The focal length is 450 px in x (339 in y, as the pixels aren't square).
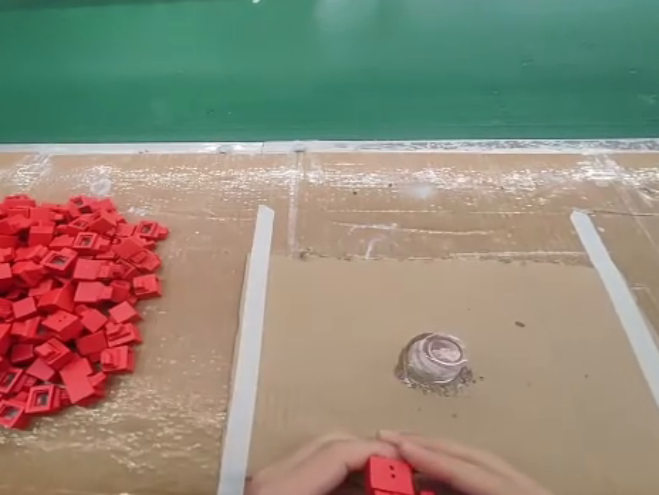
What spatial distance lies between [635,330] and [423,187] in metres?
0.205

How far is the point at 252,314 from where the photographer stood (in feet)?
1.191

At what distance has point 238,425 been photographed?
325 mm

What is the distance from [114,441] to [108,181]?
0.294 meters

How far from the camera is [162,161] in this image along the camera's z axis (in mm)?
457

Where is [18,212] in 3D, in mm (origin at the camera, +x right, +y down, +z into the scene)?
(-269, -37, 358)

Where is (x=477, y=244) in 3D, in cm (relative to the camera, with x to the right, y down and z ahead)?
(12.2, -0.7, 41.4)

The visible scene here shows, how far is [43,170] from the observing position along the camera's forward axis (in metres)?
0.449

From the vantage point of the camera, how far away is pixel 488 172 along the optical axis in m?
0.463

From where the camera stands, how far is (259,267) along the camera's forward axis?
1.274 feet

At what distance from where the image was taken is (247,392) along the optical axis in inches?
13.13

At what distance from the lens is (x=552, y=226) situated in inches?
16.90

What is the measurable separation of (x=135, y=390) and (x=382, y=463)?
0.572 ft

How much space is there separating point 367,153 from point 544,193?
6.68 inches

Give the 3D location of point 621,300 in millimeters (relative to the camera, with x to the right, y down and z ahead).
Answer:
(212, 46, 390)

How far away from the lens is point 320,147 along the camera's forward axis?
47.3 centimetres

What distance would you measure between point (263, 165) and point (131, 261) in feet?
0.601

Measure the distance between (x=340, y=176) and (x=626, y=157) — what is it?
28.6 cm
